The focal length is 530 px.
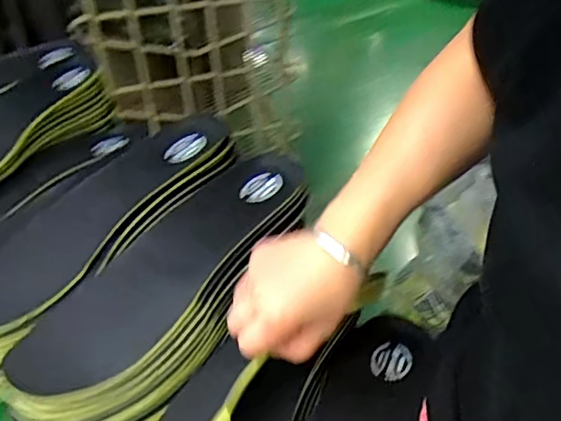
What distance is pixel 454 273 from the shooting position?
1.42 meters

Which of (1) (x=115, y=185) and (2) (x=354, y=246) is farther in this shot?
(1) (x=115, y=185)

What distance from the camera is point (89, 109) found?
0.78m

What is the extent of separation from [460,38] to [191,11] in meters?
1.40

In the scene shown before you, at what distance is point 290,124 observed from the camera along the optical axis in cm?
201.8

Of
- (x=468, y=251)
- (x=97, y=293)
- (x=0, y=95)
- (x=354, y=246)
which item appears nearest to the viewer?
(x=354, y=246)

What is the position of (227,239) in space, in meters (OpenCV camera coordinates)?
(-0.050, 0.028, 0.508)

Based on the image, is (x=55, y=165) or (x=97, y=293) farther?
(x=55, y=165)

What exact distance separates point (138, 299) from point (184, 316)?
0.04 meters

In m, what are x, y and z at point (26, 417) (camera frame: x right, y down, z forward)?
(-0.195, 0.159, 0.422)

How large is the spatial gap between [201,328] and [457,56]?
0.30 m

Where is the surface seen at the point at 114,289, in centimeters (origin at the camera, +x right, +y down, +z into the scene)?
(-14.7, 7.1, 48.4)

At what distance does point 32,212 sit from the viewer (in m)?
0.62

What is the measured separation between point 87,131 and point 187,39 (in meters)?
0.99

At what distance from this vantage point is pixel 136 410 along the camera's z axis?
0.44m

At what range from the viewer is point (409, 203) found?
14.37 inches

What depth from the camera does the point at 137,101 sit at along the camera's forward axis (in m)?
1.70

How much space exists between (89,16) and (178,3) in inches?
10.30

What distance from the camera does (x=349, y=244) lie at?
360 millimetres

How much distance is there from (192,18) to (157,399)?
4.641ft

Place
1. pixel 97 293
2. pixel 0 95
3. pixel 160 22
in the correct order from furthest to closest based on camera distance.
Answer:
1. pixel 160 22
2. pixel 0 95
3. pixel 97 293

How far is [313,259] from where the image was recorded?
0.37 m

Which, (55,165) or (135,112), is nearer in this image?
(55,165)
